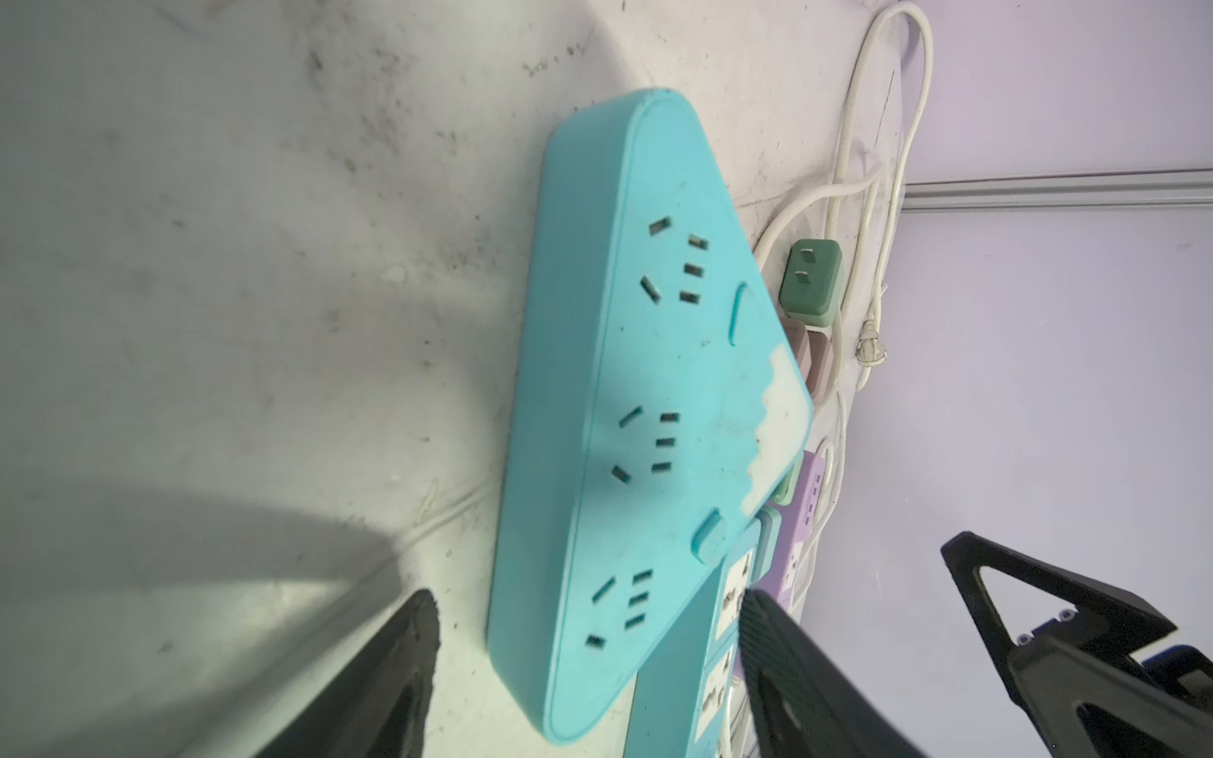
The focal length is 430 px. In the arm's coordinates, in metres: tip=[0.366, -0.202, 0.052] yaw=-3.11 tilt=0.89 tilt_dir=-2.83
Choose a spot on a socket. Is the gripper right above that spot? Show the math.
Socket: at (663, 406)
Where the gripper would land: (556, 594)
Gap right in the image ~ 0.030 m
Gap up in the image ~ 0.038 m
Image right, in the arm's axes = (cos(yaw), sin(yaw)) = (cos(-3.11), sin(-3.11)) = (-1.000, -0.032)
Image up, in the arm's axes = (-sin(yaw), cos(yaw)) = (0.032, -1.000)
Move = gap right * image right + gap up * image up = 0.030 * (-1.000, -0.032) + 0.038 * (0.032, -1.000) = (-0.029, -0.039) m
New position = tip + move = (0.366, -0.202) + (-0.029, -0.039) = (0.337, -0.241) m
Distance to move = sqrt((-0.029)**2 + (-0.039)**2) = 0.049 m
Lined up (within 0.02 m)? 0.049 >= 0.02, so no
